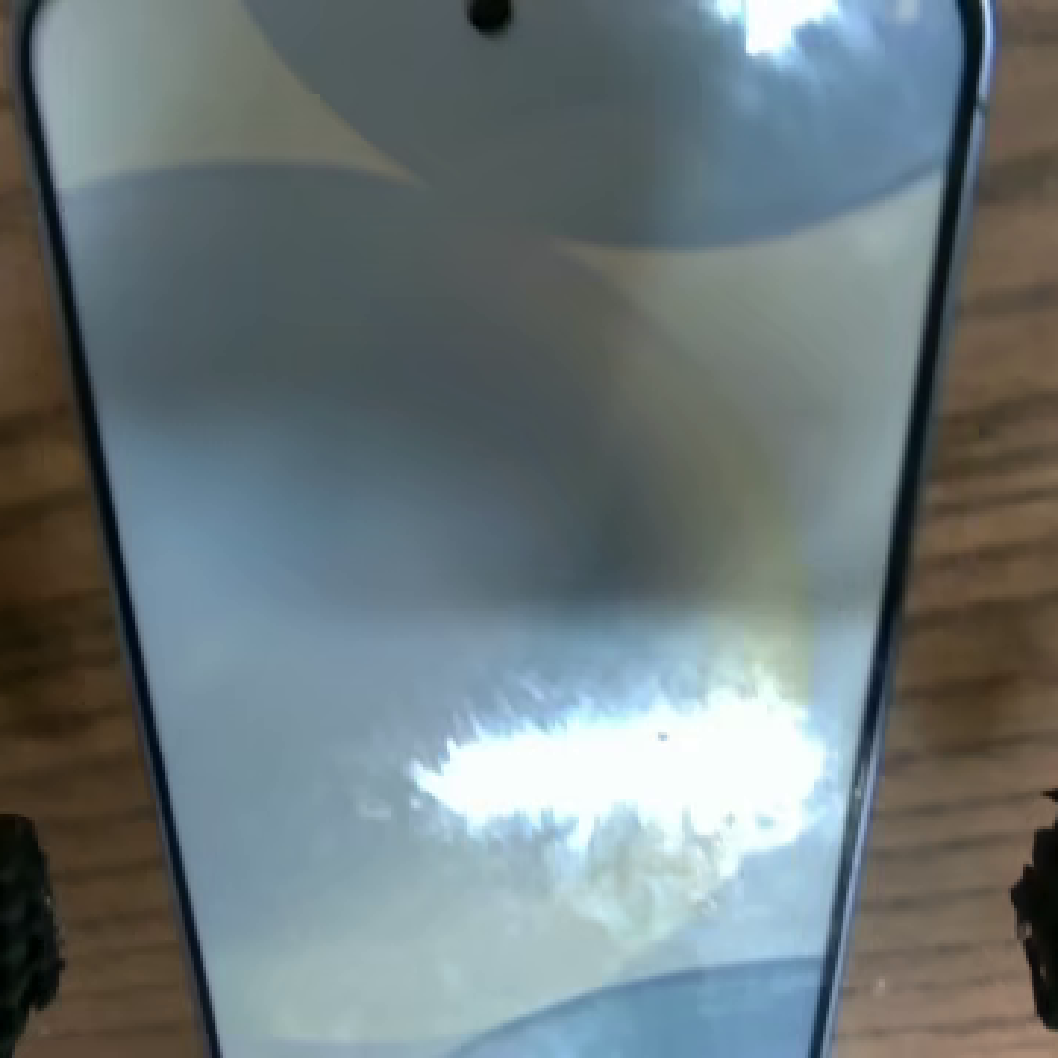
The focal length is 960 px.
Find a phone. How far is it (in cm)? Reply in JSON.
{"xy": [504, 254], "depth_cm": 8.1}
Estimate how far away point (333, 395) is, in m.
0.086
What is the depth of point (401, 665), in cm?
9.5
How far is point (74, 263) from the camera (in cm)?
8.2
